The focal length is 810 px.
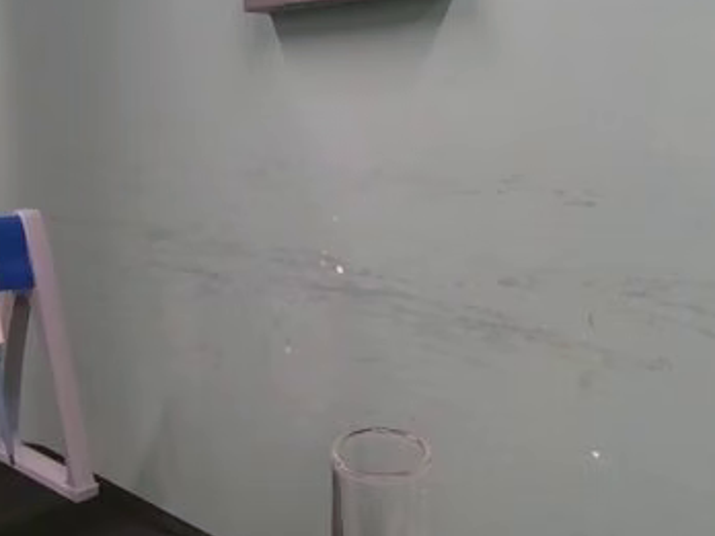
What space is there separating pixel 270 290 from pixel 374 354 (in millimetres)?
179

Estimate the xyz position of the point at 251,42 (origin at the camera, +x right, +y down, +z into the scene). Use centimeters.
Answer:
(-12.9, -27.3, 99.5)

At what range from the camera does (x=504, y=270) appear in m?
0.803

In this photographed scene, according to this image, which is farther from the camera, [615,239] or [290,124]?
[290,124]

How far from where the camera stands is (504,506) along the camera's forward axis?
2.734ft

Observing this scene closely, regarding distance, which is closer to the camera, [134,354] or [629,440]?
[629,440]

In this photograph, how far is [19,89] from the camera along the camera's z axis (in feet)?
4.507

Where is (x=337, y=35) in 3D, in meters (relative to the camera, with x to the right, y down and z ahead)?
(-0.022, -0.254, 0.906)

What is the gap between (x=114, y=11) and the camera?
1.171 m

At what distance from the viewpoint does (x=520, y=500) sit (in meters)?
0.819

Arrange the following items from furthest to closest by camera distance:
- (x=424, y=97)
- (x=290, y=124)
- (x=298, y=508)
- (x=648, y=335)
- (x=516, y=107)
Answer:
(x=298, y=508), (x=290, y=124), (x=424, y=97), (x=516, y=107), (x=648, y=335)

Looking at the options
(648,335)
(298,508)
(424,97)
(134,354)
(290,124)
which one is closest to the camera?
(648,335)

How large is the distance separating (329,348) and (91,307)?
53.2 cm

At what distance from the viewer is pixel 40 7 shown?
4.262ft

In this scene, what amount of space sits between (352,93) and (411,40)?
94mm

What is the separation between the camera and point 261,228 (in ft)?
3.360

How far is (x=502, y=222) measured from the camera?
79.8 centimetres

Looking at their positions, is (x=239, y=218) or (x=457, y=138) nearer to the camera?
(x=457, y=138)

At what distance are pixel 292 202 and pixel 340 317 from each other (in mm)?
152

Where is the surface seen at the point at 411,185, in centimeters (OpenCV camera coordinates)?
(5.7, -8.6, 86.4)

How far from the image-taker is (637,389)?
2.383 feet

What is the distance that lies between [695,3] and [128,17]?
0.779 m

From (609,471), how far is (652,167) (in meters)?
0.280
